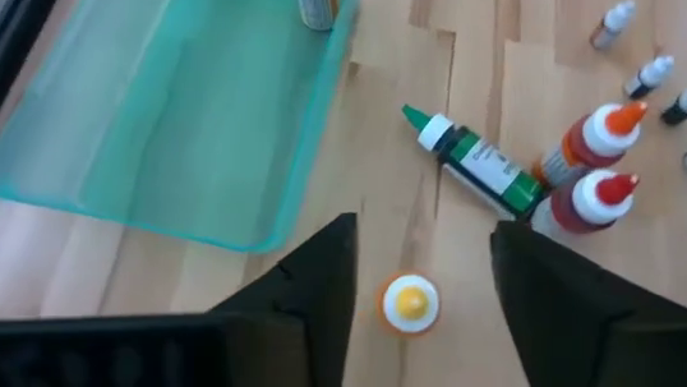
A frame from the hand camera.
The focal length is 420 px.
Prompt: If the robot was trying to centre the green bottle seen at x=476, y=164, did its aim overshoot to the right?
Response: No

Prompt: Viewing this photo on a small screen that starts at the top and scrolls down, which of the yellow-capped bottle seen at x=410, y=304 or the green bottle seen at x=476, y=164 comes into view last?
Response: The yellow-capped bottle

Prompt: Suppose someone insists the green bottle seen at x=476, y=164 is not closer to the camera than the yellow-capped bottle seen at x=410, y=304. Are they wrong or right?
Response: Right

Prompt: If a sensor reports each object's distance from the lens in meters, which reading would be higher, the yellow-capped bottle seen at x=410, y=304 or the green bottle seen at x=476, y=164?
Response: The green bottle

